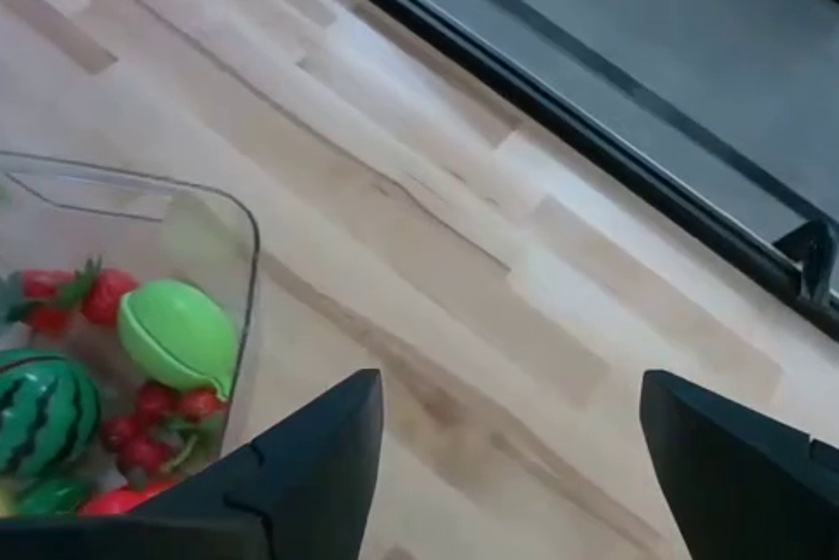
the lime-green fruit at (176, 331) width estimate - 6.0 cm
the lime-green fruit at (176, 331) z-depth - 29.3 cm
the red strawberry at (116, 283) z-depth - 31.1 cm
